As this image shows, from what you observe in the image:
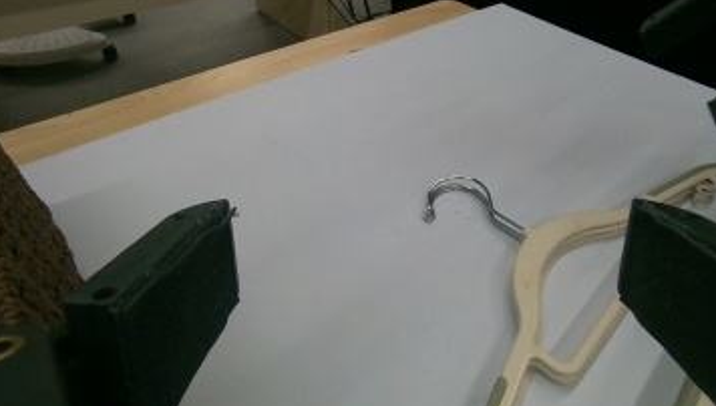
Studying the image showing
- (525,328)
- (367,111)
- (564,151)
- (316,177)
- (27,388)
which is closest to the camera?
(27,388)

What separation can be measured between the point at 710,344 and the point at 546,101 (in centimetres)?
42.2

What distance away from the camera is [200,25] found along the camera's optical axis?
6.389 ft

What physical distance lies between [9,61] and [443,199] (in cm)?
176.6

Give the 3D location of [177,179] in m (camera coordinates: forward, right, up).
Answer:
(0.355, -0.143, 0.019)

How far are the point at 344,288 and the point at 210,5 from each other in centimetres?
219.4

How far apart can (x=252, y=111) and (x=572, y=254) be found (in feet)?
1.011

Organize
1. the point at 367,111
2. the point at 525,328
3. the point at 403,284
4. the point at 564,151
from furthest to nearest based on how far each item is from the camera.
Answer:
the point at 367,111, the point at 564,151, the point at 403,284, the point at 525,328

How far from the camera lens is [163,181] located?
0.354m

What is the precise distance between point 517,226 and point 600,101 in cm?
22.6

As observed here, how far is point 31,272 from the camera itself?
0.569 feet

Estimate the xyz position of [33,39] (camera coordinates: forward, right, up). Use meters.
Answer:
(1.562, -1.128, 0.572)

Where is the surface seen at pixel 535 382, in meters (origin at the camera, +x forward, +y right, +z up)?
(0.239, 0.099, -0.100)

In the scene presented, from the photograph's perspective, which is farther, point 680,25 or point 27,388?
point 680,25

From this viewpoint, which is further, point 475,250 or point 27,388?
point 475,250

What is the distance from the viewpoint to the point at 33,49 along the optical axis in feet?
4.991

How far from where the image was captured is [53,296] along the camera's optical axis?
7.30 inches

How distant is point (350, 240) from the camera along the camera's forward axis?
31.2 cm

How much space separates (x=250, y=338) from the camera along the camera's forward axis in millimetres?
259

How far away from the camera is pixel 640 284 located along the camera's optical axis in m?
0.085

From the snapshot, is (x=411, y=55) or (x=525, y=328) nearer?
(x=525, y=328)

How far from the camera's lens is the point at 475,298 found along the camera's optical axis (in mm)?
278

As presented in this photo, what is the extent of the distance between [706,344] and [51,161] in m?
0.435
